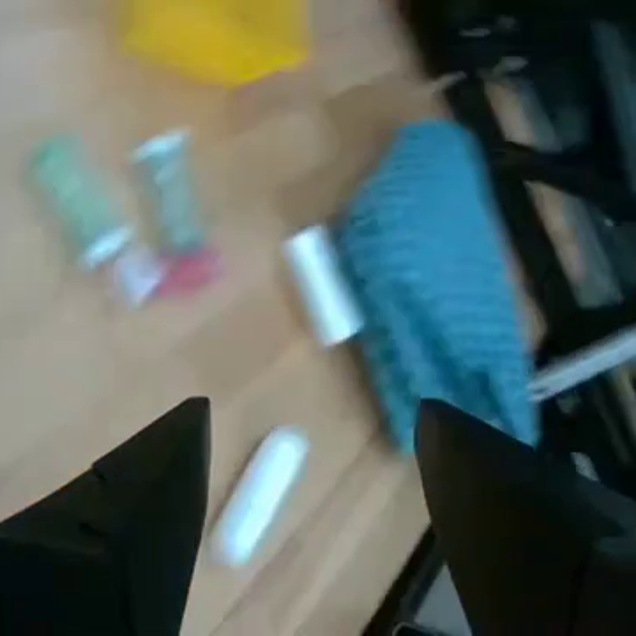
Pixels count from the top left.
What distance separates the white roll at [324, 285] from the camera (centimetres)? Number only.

40.3

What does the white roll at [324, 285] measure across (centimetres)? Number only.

3.3

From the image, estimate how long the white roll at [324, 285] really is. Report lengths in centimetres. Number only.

8.3

